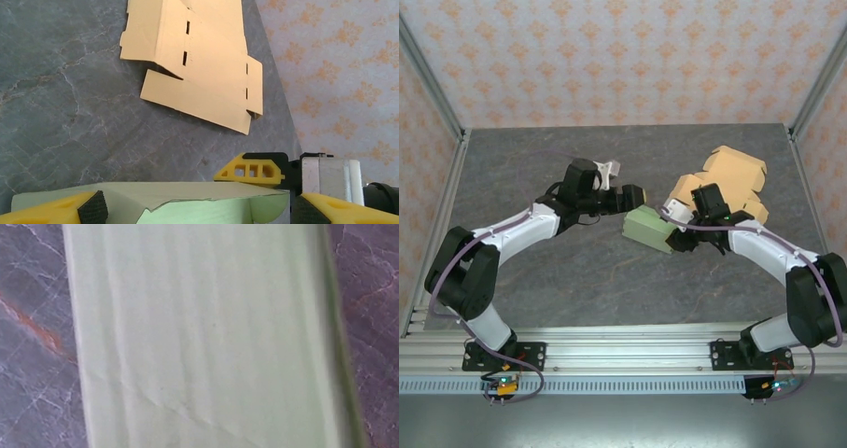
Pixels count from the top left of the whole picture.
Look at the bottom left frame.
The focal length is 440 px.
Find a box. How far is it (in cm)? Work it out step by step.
Position in the image: (207, 371)
Endpoints: (81, 377), (343, 344)
Span in pixels = √((343 - 81)² + (377 - 344)²) = 264 px
Actual span ≈ 3.7 cm
Distance = focal length · actual span / span in pixels = 440 · 3.7 / 264 = 6.2 cm
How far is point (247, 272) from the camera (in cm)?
6.2
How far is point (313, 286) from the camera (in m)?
0.062
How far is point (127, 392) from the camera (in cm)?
6.1
